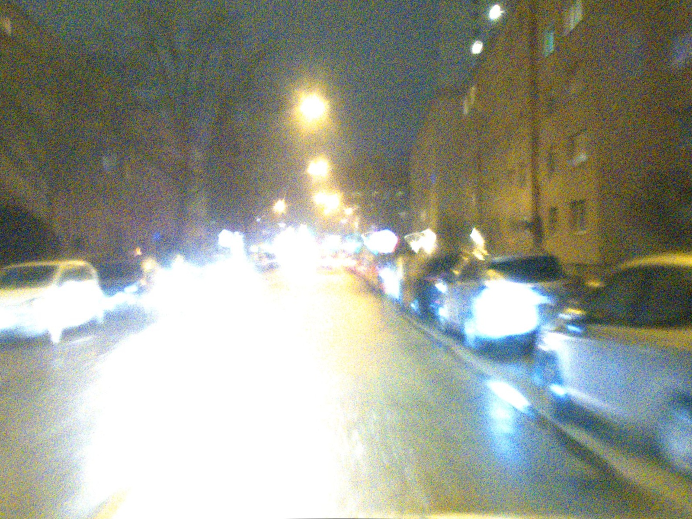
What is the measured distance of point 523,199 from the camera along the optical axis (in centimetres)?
4045

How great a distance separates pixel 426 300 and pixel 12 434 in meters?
11.2

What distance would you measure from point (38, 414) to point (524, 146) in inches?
1421

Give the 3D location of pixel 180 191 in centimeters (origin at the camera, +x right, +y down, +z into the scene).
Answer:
(-1189, -461, 4988)

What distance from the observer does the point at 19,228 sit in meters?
29.3

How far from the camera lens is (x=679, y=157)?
25908mm

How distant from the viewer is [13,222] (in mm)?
29278

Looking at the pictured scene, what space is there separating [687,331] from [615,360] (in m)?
0.79

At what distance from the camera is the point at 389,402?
7341mm

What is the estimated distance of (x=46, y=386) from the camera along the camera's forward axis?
7.84m

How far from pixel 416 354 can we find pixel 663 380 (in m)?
6.41

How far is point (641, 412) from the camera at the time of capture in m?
5.13

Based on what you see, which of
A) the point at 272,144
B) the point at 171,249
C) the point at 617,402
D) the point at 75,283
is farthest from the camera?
the point at 171,249

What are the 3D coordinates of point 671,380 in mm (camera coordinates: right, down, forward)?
(2199, 782, 4740)

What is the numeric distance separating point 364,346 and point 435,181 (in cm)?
5447

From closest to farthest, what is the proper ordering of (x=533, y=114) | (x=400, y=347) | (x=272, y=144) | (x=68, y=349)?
(x=68, y=349)
(x=400, y=347)
(x=533, y=114)
(x=272, y=144)

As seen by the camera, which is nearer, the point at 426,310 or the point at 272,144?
the point at 426,310

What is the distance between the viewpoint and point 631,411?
5.28 m

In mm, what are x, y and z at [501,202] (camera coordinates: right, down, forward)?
(10404, -3621, 46844)

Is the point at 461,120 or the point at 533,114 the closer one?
the point at 533,114

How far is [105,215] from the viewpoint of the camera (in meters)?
58.5

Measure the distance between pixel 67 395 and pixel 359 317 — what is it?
11126 millimetres
